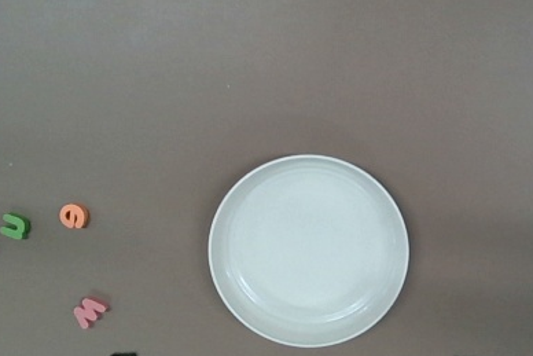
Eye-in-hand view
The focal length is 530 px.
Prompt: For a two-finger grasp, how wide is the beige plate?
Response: Around 199 millimeters.

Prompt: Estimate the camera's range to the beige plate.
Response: Around 545 millimeters.

